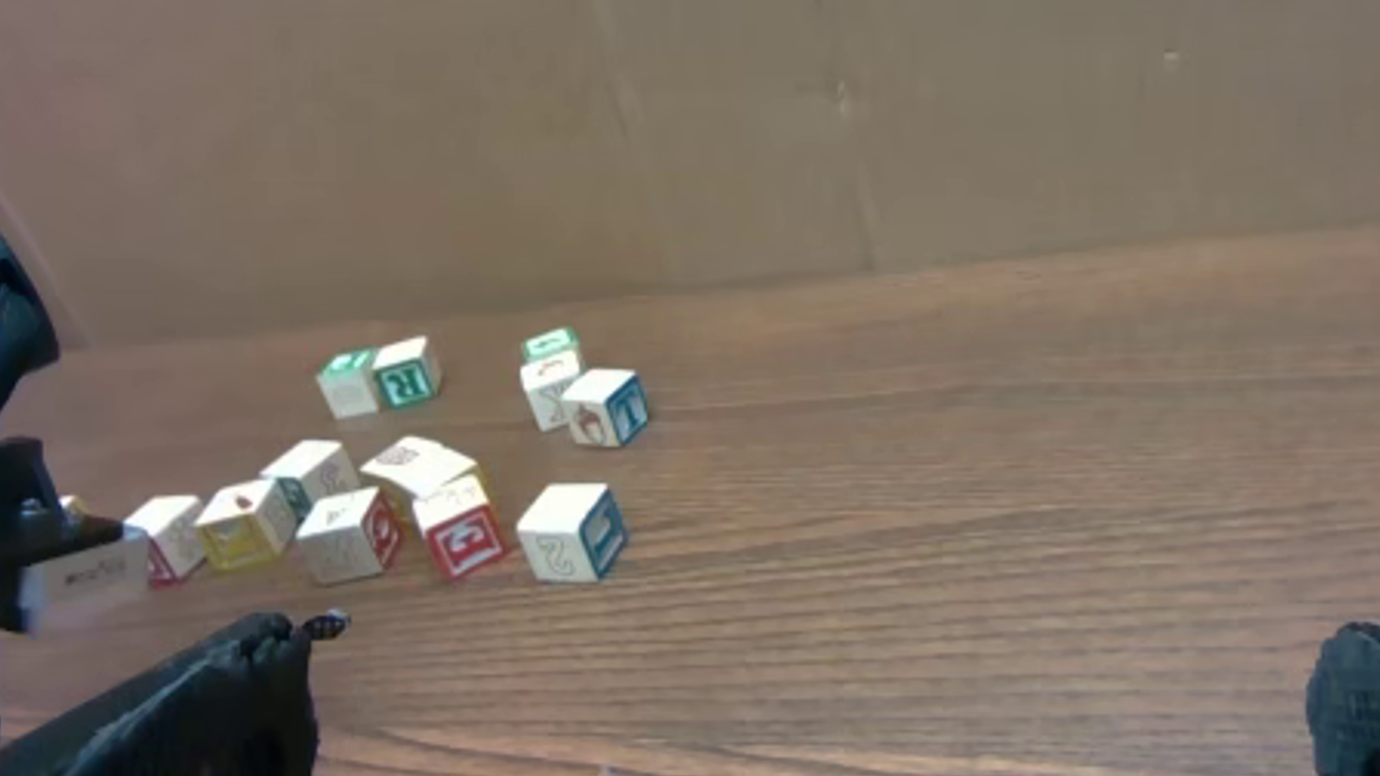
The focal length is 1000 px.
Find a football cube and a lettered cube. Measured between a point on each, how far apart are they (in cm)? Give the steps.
Football cube: at (244, 525), depth ~ 47.9 cm
Lettered cube: at (457, 512), depth ~ 43.9 cm
Offset across the image ~ 12.0 cm
Depth offset = 47.9 - 43.9 = 4.0 cm
Distance = sqrt(offset across the image**2 + depth offset**2) = sqrt(12.0**2 + 4.0**2) = 12.6 cm
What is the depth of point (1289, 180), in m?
0.572
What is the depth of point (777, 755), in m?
0.321
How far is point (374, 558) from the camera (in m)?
0.455
